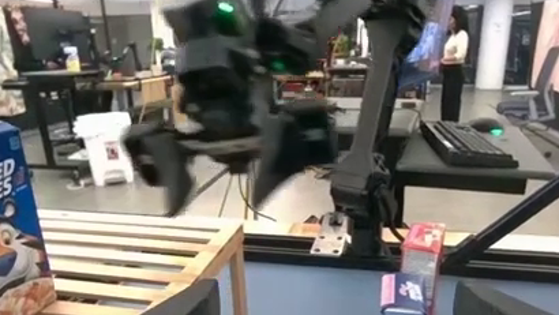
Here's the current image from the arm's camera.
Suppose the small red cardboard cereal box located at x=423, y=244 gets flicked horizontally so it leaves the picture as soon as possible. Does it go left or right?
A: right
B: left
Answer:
A
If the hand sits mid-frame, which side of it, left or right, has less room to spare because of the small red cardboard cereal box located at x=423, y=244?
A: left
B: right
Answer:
B
